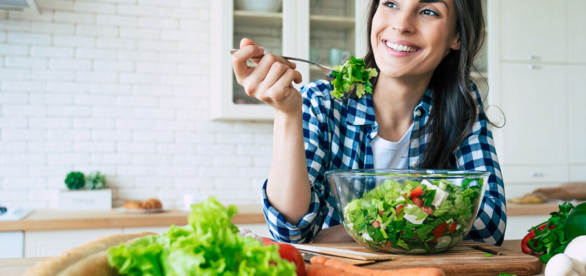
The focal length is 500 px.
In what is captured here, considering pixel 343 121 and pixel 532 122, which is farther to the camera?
pixel 532 122

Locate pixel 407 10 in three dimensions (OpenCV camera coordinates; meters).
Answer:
(0.31, -0.34, 1.34)

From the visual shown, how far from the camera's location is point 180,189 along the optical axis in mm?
3073

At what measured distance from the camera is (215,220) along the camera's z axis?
61 cm

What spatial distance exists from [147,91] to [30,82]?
0.64 m

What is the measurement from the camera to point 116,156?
300 cm

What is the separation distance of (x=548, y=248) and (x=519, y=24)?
264cm

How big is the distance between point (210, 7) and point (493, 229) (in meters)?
2.40

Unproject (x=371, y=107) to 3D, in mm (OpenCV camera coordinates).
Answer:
(236, -92, 1496)

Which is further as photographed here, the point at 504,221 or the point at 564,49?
the point at 564,49

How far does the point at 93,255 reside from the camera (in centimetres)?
66

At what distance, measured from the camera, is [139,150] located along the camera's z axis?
9.95ft

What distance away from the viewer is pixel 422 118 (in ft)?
4.96

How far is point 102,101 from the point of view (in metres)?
3.00

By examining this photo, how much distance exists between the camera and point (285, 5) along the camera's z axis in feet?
9.60

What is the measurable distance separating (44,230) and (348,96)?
1734 mm

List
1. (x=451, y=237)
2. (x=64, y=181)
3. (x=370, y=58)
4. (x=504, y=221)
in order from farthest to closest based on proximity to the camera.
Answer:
(x=64, y=181)
(x=370, y=58)
(x=504, y=221)
(x=451, y=237)

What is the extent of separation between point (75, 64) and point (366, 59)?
2052mm

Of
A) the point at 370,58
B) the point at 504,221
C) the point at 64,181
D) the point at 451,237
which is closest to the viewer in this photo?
the point at 451,237

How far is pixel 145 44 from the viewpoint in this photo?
3.06 metres

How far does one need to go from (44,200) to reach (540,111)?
315 cm

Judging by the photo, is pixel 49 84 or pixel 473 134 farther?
pixel 49 84

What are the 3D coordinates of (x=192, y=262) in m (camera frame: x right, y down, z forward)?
(-0.11, 0.14, 0.57)
